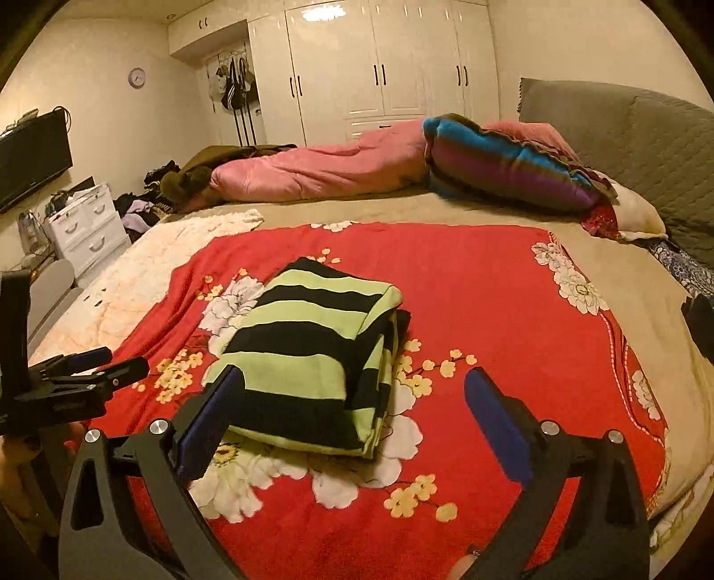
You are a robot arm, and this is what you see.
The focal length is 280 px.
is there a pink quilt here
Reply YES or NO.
YES
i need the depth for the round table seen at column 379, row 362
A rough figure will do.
Can't see any round table
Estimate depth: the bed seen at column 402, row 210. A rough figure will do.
Approx. 0.73 meters
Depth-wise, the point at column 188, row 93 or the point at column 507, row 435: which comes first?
The point at column 507, row 435
